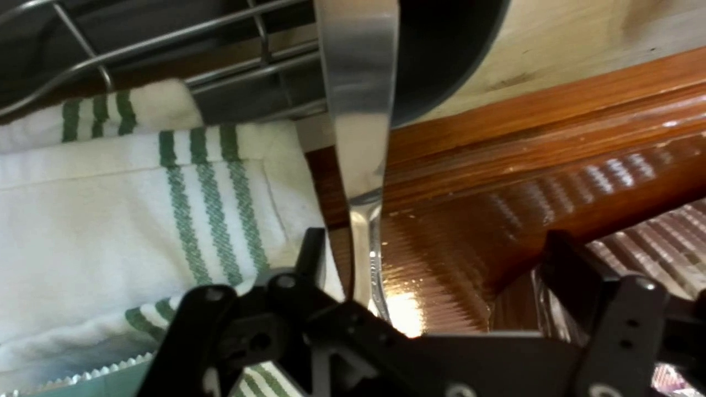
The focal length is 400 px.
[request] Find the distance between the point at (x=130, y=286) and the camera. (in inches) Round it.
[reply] 6 in
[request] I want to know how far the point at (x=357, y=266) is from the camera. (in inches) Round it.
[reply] 7 in
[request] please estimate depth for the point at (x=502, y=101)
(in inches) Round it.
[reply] 7 in
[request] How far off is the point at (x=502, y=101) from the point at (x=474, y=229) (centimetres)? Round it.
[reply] 6 cm
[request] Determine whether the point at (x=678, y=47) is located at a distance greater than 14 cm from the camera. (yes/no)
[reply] yes
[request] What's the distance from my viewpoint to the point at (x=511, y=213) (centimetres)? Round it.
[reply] 18 cm
